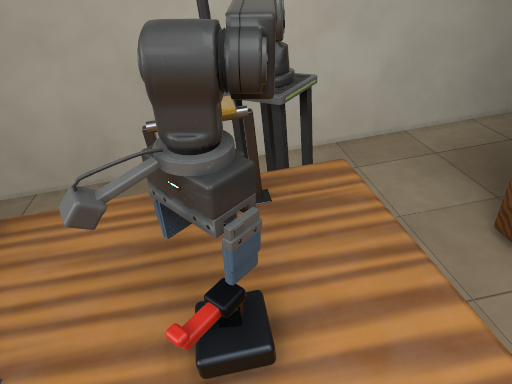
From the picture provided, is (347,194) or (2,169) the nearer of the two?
(347,194)

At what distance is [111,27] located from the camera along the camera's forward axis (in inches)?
76.02

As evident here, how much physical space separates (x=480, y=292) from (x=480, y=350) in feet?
3.855

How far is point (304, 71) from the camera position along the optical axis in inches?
88.26

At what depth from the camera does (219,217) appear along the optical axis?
0.281 metres

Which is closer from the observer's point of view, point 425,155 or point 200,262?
point 200,262

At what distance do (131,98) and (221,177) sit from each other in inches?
83.45

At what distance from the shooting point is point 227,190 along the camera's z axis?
274mm

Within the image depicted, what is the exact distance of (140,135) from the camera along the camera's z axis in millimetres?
2293

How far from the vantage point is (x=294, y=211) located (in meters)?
0.627

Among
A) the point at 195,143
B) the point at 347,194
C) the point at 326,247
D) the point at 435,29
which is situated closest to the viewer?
the point at 195,143

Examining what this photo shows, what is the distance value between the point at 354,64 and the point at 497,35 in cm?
102.3

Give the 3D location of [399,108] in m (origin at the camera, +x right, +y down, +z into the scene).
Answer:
(1.061, -0.617, 2.500)

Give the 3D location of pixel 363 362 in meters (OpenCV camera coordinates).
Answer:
(0.121, 0.192, 0.381)

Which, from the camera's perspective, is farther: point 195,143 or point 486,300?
point 486,300

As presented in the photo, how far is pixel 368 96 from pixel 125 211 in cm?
215.0

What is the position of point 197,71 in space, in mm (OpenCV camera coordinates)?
(-40, -82, 229)

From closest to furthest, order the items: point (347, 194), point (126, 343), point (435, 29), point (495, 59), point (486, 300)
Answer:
point (126, 343) < point (347, 194) < point (486, 300) < point (435, 29) < point (495, 59)

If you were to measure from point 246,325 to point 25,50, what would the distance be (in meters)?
2.223

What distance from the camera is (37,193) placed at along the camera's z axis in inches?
94.35

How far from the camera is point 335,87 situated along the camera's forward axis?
233.5 cm

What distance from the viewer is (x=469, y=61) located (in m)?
2.392

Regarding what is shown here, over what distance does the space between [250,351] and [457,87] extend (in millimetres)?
2752
